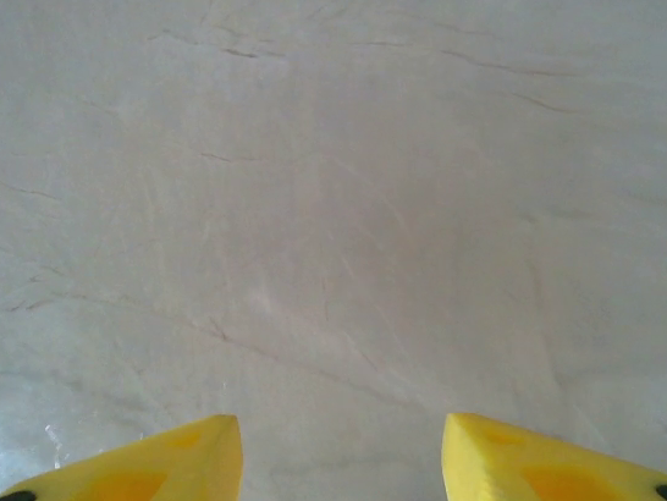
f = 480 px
> How far back from the lens is the spot at (440, 12) in centimetres? Use a full sentence.
Seen from the camera, the spot at (440, 12) lies at a depth of 10.3 centimeters.
> Hey, which is nearer the camera, the spot at (535, 33) or the spot at (160, 142)? Use a full sentence.
From the camera's viewpoint, the closer of the spot at (535, 33) and the spot at (160, 142) is the spot at (535, 33).
> farther from camera: the spot at (596, 254) or the spot at (81, 336)? Use a full sentence.
Of the spot at (596, 254) and the spot at (81, 336), the one farther from the camera is the spot at (81, 336).
> What's the camera depth reading for the spot at (20, 231) in centimetres? Use a full sentence.
As far as I can tell, the spot at (20, 231) is 16.1 centimeters from the camera.
> what is distance of the spot at (425, 367) to the camera
Give it in centimetres. Use a full sentence.
Measured from the camera, the spot at (425, 367) is 12.6 centimeters away.
